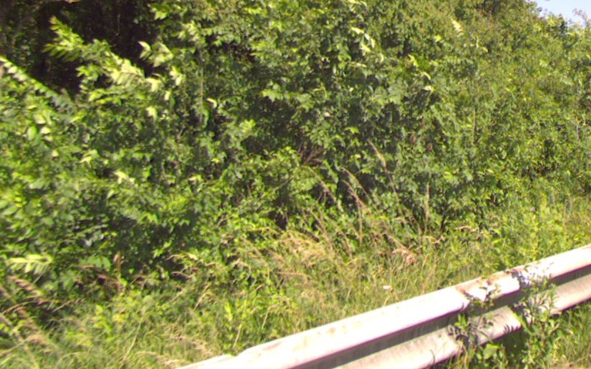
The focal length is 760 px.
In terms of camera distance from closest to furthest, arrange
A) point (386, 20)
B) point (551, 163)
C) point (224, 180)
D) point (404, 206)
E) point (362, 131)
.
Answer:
point (224, 180)
point (362, 131)
point (404, 206)
point (386, 20)
point (551, 163)

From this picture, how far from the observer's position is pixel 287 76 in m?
7.18

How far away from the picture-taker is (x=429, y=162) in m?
9.06

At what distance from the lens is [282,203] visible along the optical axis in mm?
6973

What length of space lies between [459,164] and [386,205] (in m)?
1.48

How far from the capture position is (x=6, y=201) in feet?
18.4

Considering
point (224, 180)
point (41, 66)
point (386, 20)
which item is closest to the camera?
point (224, 180)

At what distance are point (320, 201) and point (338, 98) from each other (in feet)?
3.42

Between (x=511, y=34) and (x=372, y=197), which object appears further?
(x=511, y=34)

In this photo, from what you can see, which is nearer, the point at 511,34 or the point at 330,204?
the point at 330,204

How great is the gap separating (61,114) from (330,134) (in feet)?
8.17

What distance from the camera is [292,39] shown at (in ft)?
23.2

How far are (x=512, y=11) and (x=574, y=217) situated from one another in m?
13.1

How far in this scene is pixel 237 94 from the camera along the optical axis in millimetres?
7726

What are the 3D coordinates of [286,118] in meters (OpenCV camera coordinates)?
(-0.08, -0.62, 7.54)

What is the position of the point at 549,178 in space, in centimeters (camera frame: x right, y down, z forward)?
(422, -8, 1241)

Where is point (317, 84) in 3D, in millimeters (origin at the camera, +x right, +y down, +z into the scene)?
(225, -942, 7471)

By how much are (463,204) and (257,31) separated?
2.85 metres

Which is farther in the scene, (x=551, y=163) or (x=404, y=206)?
(x=551, y=163)

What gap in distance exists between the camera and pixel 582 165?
36.8ft

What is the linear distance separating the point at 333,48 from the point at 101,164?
7.69ft

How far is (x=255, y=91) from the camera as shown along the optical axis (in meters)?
7.46

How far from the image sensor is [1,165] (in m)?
5.75
